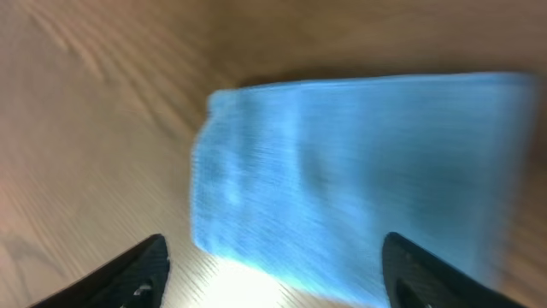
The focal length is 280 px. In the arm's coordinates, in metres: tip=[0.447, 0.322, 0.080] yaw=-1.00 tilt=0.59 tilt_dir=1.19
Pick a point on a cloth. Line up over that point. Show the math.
Cloth: at (338, 162)
Going straight down, the gripper lands at: (319, 214)
Error right in the image ~ 0.012 m
Error up in the image ~ 0.033 m
Image right, in the arm's axes = (cos(yaw), sin(yaw)) = (cos(-1.00), sin(-1.00)) = (0.540, -0.841)
Image up, in the arm's axes = (-sin(yaw), cos(yaw)) = (0.841, 0.540)
Move = error right * image right + error up * image up = 0.012 * (0.540, -0.841) + 0.033 * (0.841, 0.540) = (0.034, 0.008) m
Goal = tip + move = (0.447, 0.322) + (0.034, 0.008) = (0.481, 0.330) m
Length of the move = sqrt(0.034**2 + 0.008**2) = 0.035 m
Lined up before the move (within 0.02 m)? 0.035 >= 0.02, so no
